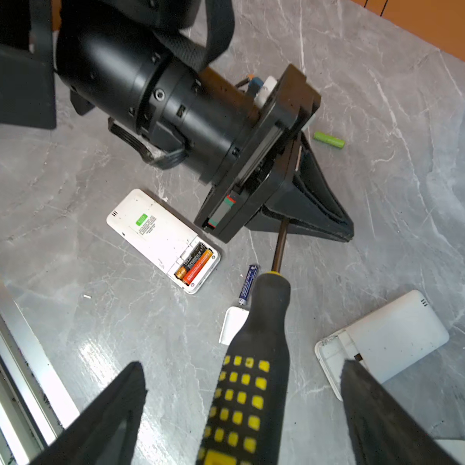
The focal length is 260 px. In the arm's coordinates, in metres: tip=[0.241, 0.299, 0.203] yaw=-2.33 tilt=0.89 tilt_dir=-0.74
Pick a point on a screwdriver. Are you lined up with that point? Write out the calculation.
Screwdriver: at (241, 434)
Spot straight below the gripper: (239, 374)
Gap right in the picture ≈ 0.002 m
Gap up in the picture ≈ -0.015 m
Picture right, in the arm's axes = (cos(yaw), sin(yaw)) = (cos(-2.33), sin(-2.33)) = (-0.688, -0.725)
Picture up, in the arm's axes = (-sin(yaw), cos(yaw)) = (0.725, -0.688)
Move = gap right · picture right + gap up · picture up = 0.002 · (-0.688, -0.725) + (-0.015) · (0.725, -0.688) = (-0.012, 0.009) m
Goal = tip + move = (0.241, 0.299) + (-0.012, 0.009) = (0.229, 0.308) m
Length of the move = √((-0.012)² + 0.009²) = 0.015 m
Lined up (within 0.02 m)? 0.015 < 0.02, so yes
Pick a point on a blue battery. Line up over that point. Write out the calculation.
Blue battery: at (244, 288)
Spot straight below the gripper: (239, 374)
Gap right in the picture ≈ 0.002 m
Gap up in the picture ≈ 0.067 m
Picture right, in the arm's axes = (cos(yaw), sin(yaw)) = (cos(-2.33), sin(-2.33)) = (-0.688, -0.725)
Picture up, in the arm's axes = (-sin(yaw), cos(yaw)) = (0.725, -0.688)
Move = gap right · picture right + gap up · picture up = 0.002 · (-0.688, -0.725) + 0.067 · (0.725, -0.688) = (0.047, -0.048) m
Goal = tip + move = (0.241, 0.299) + (0.047, -0.048) = (0.288, 0.251) m
Length of the move = √(0.047² + (-0.048)²) = 0.067 m
Lined up before moving (within 0.02 m)? 0.067 ≥ 0.02, so no
